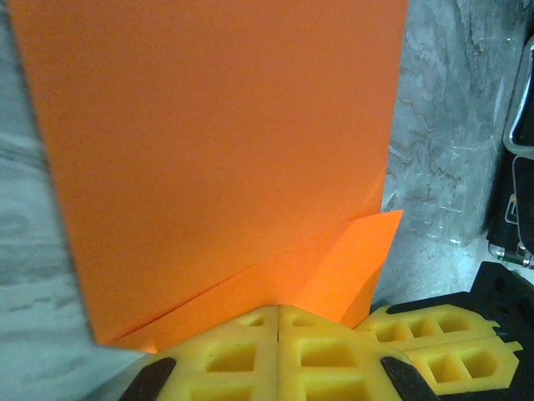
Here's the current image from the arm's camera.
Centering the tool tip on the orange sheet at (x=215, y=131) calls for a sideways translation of 13 millimeters to the left.
